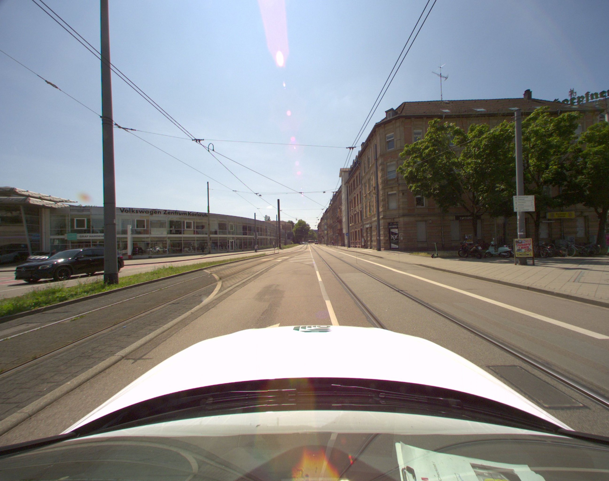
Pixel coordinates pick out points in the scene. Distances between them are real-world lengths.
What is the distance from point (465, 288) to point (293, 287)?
17.5 ft

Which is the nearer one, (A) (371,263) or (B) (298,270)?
(B) (298,270)

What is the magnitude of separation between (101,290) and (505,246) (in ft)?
72.1

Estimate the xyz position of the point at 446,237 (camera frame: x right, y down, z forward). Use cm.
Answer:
(1582, -19, 2622)

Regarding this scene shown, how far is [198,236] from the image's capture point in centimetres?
3913

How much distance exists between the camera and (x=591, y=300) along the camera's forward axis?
523 centimetres

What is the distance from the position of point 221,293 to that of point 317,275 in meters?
4.58

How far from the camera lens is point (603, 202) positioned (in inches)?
720

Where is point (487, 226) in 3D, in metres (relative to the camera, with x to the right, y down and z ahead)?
(20.64, -1.42, 26.31)

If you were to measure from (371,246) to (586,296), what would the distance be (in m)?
29.1

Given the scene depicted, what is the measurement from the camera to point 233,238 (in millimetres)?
47492

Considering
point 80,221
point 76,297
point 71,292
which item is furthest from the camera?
point 80,221

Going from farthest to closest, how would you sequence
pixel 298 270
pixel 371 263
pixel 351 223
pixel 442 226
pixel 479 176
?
pixel 351 223 > pixel 442 226 > pixel 479 176 > pixel 371 263 > pixel 298 270

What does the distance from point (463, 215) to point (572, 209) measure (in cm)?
1250

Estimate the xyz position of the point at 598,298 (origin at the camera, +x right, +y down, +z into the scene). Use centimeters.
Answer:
(664, 134, 523)

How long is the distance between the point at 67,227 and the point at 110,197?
1337 inches

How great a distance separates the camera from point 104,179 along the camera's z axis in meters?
8.34

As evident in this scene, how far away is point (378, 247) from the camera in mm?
27304

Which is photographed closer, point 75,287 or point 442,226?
point 75,287

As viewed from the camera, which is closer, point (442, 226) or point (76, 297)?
point (76, 297)

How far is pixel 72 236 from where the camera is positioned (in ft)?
98.5

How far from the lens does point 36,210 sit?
29.4 m

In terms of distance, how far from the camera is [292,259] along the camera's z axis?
19.8 meters
